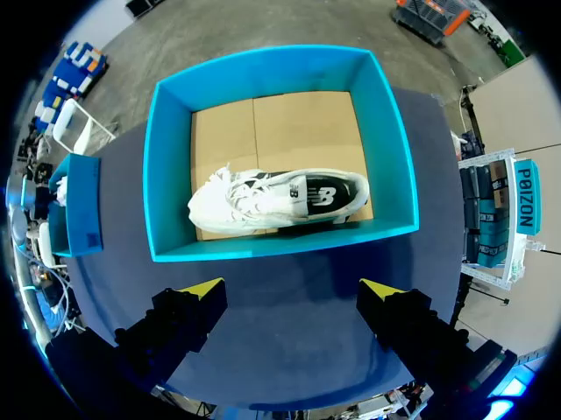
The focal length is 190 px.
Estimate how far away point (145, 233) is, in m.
0.338
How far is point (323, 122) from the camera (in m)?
0.334
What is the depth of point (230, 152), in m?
0.333
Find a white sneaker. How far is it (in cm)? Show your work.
Position in the image: (280, 200)
Opposite edges: (277, 228), (279, 171)
Size in the image = √((279 − 277)² + (228 − 171)²) = 57 px
Actual size ≈ 7.6 cm
Depth = focal length × actual size ÷ size in the image = 190 × 7.6 ÷ 57 = 25.3 cm
